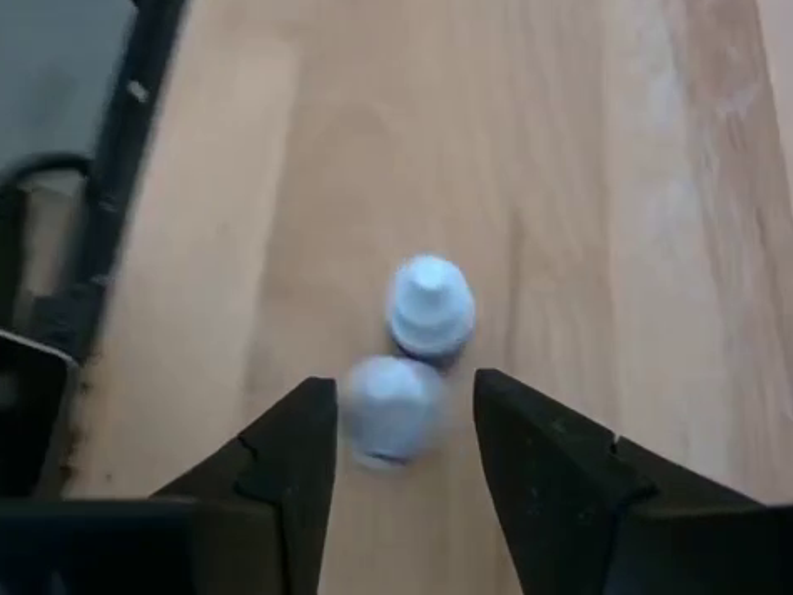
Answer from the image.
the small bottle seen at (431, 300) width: 1.8 cm
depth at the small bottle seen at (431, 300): 9.9 cm
